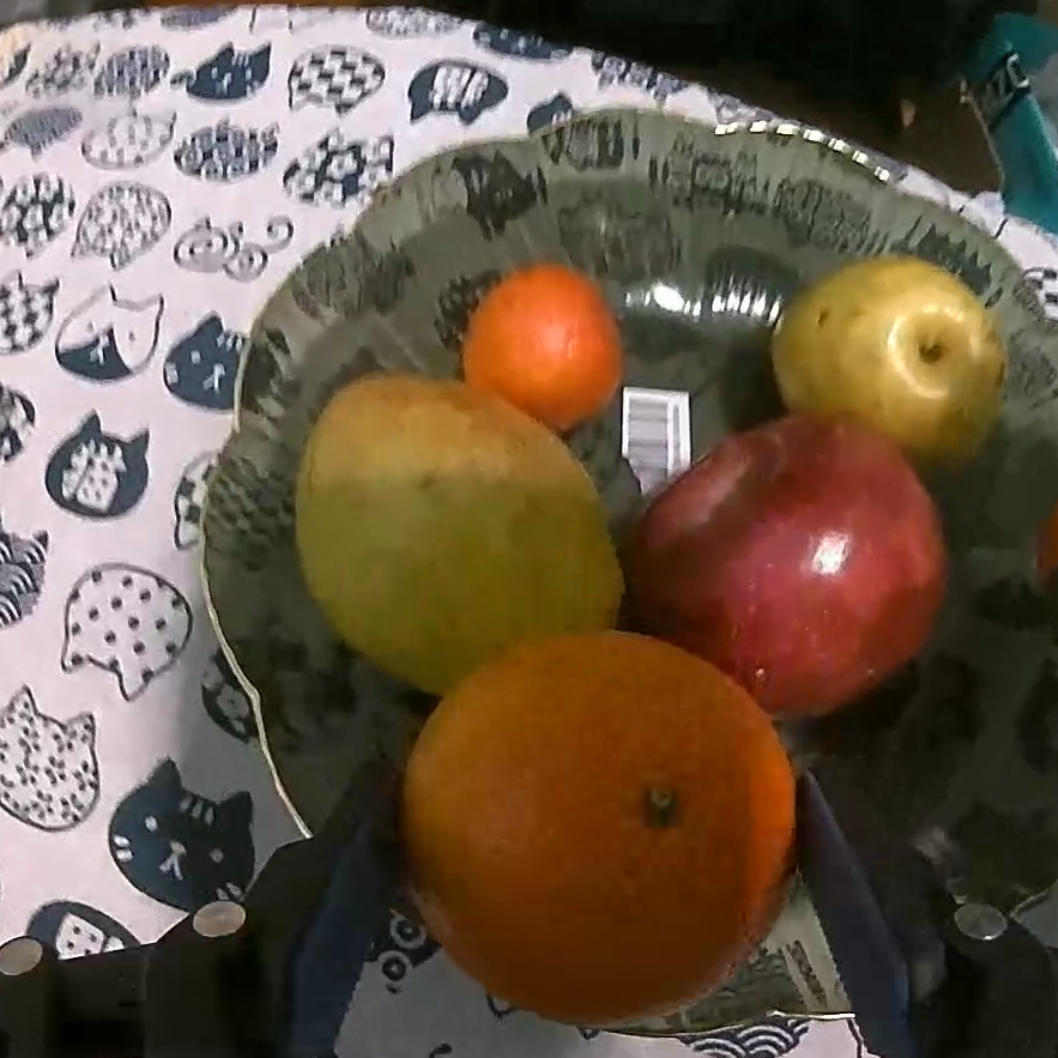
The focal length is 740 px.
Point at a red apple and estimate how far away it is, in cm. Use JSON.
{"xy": [791, 560], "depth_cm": 13.6}
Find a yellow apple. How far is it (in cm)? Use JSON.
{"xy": [890, 344], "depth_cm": 15.1}
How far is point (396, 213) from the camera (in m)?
0.187
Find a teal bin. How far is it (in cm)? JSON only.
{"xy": [1037, 192], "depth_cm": 34.9}
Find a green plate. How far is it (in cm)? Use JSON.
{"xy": [997, 749], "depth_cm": 18.7}
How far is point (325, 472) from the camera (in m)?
0.135
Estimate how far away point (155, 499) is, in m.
0.187
